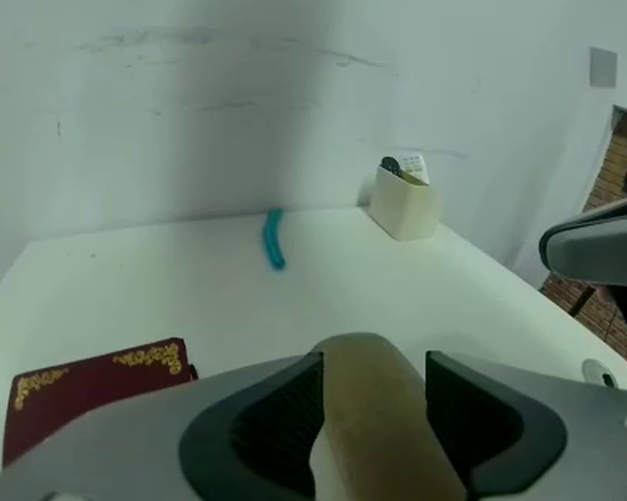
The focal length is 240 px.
The point at (291, 400) to the point at (549, 343), how far? Measure in inches. Roughly is fine. Say it as you would aloud.
Thirteen inches
Distance, the point at (336, 293) to the point at (448, 335)? Measure in inches. Roughly is fine. Say it as you would aloud.
Five inches
Check the photo: how much farther is the point at (149, 215) than the point at (336, 293)? Measure in inches. Roughly is fine. Say it as you would aloud.
Three inches
Given 2 inches, is the point at (291, 400) nearer the camera than that?
No
